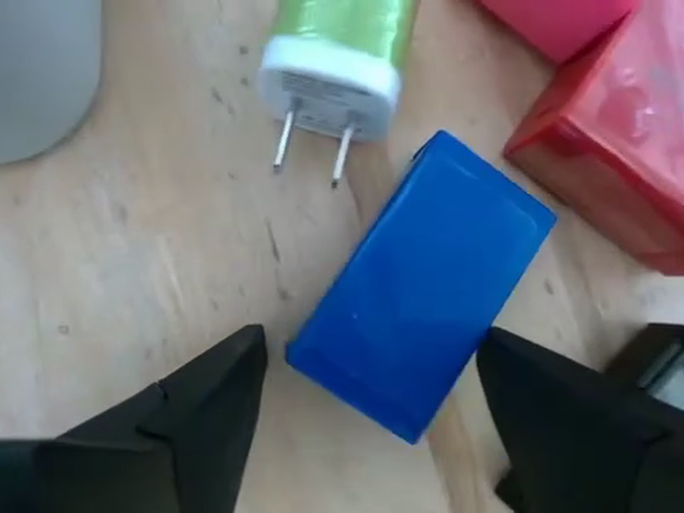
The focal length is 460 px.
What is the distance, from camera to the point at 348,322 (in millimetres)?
92

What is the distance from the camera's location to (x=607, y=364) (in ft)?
0.400

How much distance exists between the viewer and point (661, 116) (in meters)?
0.096

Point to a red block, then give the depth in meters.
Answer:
(664, 143), 0.096 meters

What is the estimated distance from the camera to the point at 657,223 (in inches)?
4.14

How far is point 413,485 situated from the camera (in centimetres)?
11.4

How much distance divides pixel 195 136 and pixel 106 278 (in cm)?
4.0

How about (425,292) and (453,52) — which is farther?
(453,52)

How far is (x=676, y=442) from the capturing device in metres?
0.059

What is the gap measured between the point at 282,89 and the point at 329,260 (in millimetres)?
41

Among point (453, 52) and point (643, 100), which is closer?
point (643, 100)

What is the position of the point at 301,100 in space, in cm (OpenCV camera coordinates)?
(-0.9, -3.4, 10.0)

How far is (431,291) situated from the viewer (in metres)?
0.094

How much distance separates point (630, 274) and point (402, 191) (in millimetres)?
71

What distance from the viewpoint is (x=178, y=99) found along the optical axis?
11.2 cm

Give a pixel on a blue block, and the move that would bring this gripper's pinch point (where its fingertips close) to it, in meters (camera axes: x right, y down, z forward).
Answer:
[415, 305], offset (0.009, -0.010, -0.016)

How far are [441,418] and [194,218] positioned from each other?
7.8 cm

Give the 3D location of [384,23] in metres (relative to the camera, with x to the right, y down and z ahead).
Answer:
(0.008, -0.044, 0.087)
